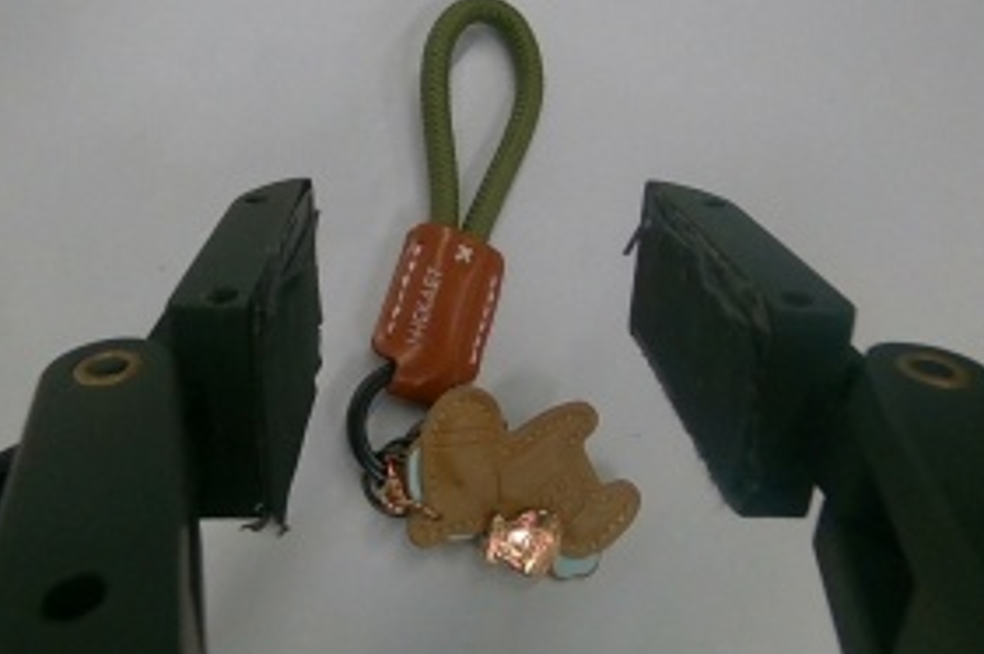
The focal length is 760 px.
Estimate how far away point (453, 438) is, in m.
0.162
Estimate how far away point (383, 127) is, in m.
0.192
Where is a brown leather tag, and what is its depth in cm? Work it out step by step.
Location: (432, 330)
Edge pixels: (412, 396), (461, 232)
Size in pixels = sqrt((461 - 412)^2 + (396 - 232)^2) = 171 px
Physical size: about 3.9 cm
Distance = focal length * physical size / size in pixels = 760 * 3.9 / 171 = 17.3 cm
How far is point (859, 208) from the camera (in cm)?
21.4
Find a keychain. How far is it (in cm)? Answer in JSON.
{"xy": [495, 484], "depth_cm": 16.5}
